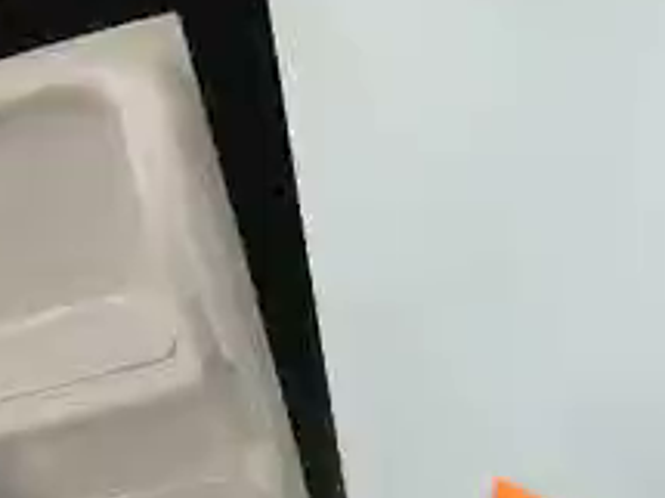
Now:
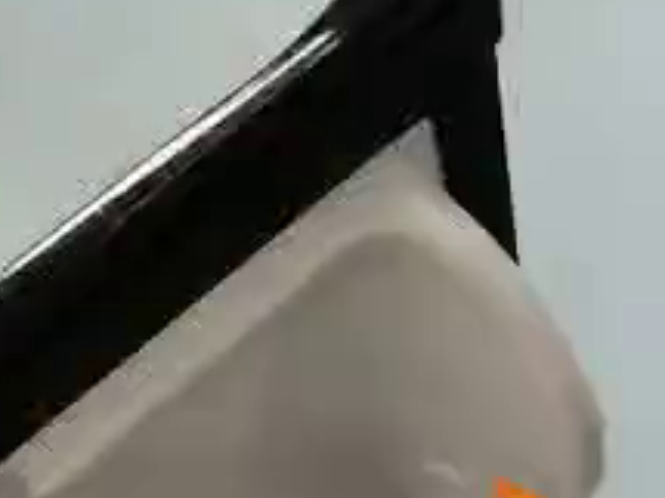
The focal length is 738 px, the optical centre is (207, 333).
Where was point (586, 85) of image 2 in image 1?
[571, 101]
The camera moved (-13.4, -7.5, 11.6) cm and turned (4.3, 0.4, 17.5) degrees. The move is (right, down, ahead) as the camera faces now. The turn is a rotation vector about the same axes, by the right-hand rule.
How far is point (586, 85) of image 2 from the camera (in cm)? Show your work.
Same point in image 1: (571, 101)
Lens distortion: small
Without the rotation = (571, 101) rotated by (-4.3, -0.4, -17.5) degrees = (480, 66)
Shift in x = 480 - 586 = -106 px
Pixels from centre = 480 - 207 = 273 px
Depth = (focal length * move right - pixels from centre * move ahead) / shift = (738 * (-13.4) - 273 * 11.6) / (-106) = (-9889.2 - 3166.8) / (-106) = -13056 / (-106) = 123.2 cm
